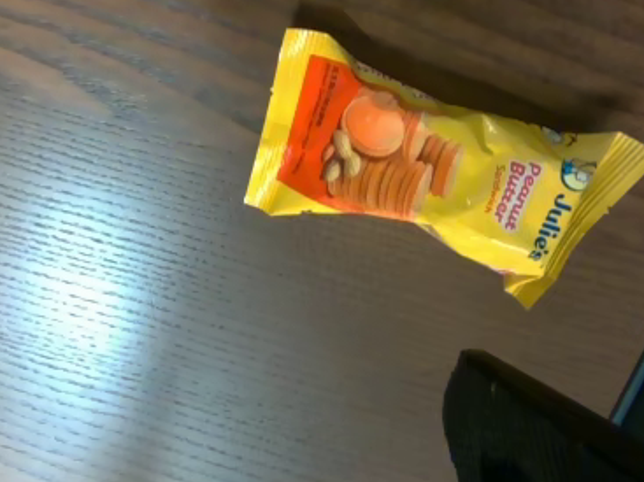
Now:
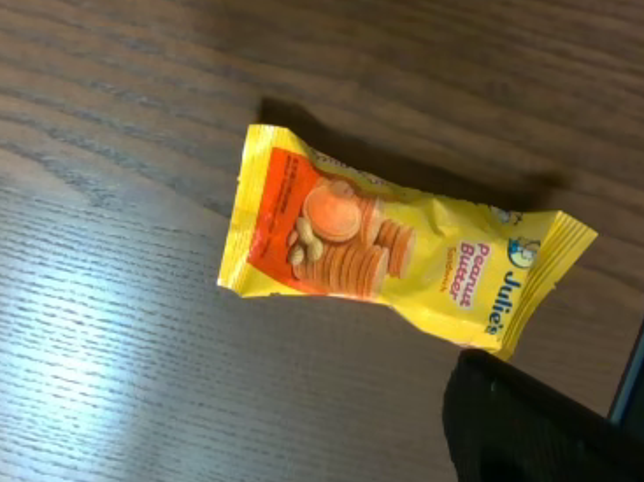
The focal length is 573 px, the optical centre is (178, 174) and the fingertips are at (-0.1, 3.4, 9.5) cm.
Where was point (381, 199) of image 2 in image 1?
[427, 112]
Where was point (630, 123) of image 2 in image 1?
out of view
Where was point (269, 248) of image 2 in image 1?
[302, 163]
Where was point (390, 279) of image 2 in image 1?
[432, 198]
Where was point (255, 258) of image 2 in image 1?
[286, 175]
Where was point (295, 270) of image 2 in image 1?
[330, 187]
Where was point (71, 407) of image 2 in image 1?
[87, 326]
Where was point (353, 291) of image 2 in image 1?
[391, 210]
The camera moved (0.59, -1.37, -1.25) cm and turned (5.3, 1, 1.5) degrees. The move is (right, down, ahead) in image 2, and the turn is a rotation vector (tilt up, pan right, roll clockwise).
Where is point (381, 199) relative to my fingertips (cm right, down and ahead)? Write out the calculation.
Match in image 1: (427, 112)
Lens distortion: small
Corrected for the turn = (427, 112) rotated by (-5.3, -1, -1.5) degrees = (413, 159)
Disparity in y = 159 − 199 = -40 px
Pixels from centre = 159 − 174 = -15 px
Depth = (focal length × move down − pixels from centre × move ahead) / disparity = (573 × (-1.37) − (-15) × (-1.25)) / (-40) = (-785.01 − 18.75) / (-40) = -803.76 / (-40) = 20.1 cm
Right of the camera = (x − centre x) × depth / focal length = (381 − 178) × 20.1 / 573 = 7.1 cm
Down from the camera = (y − centre y) × depth / focal length = (199 − 174) × 20.1 / 573 = 0.9 cm
From the fingertips = (right, down, depth) − fingertips = (7.1, 0.9, 20.1) − (-0.1, 3.4, 9.5) = (7.2, -2.5, 10.6) cm
Between the fingers? no
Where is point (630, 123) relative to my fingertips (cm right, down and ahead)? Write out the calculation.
Match in image 1: out of view, so can't triangulate
Depth ≈ 21.3 cm
Right of the camera ≈ 17.1 cm
Down from the camera ≈ -1.9 cm
From the fingertips = (right, down, depth) − fingertips = (17.1, -1.9, 21.3) − (-0.1, 3.4, 9.5) = (17.2, -5.3, 11.8) cm
Between the fingers? no
